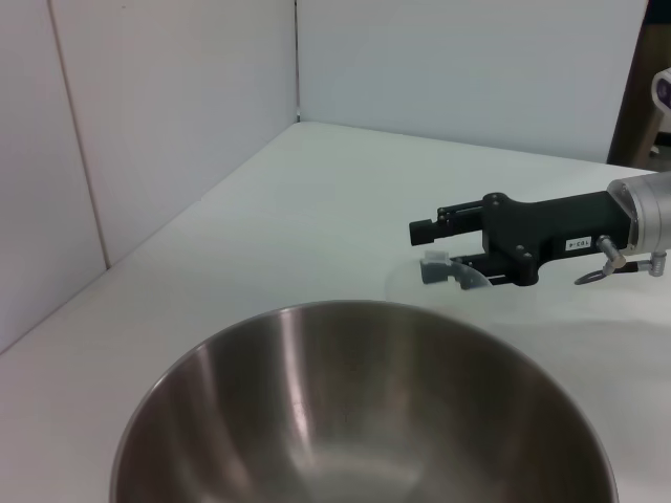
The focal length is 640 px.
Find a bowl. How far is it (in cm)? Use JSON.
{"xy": [329, 402], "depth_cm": 39.0}
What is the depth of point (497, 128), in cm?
77.9
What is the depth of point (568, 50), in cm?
70.7
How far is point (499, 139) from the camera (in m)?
0.785
